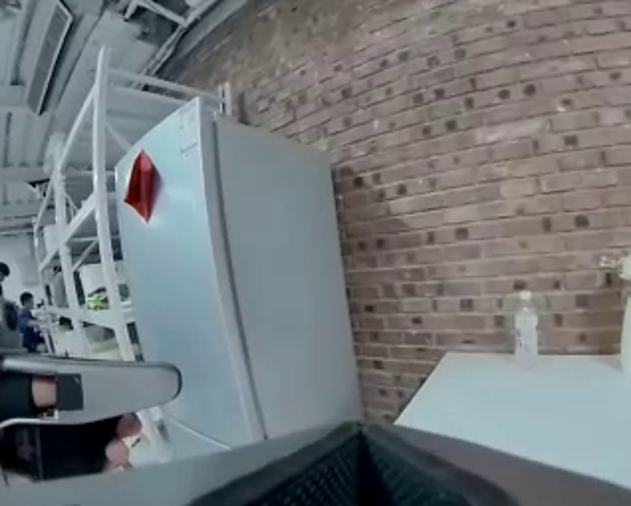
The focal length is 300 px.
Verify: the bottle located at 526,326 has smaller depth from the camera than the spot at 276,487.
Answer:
nope
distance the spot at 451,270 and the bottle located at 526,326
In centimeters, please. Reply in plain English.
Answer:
Measured in 3D, the distance from the spot at 451,270 to the bottle located at 526,326 is 29.8 centimeters.
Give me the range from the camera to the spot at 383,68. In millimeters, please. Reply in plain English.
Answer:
In this image, the depth of the spot at 383,68 is roughly 963 millimeters.
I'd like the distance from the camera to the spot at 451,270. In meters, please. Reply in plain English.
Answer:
The distance from the camera to the spot at 451,270 is 0.889 meters.
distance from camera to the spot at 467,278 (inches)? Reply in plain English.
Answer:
Relative to the camera, the spot at 467,278 sits at a depth of 33.8 inches.
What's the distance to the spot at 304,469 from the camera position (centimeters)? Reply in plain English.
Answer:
The estimated depth of the spot at 304,469 from the camera is 7.3 centimeters.
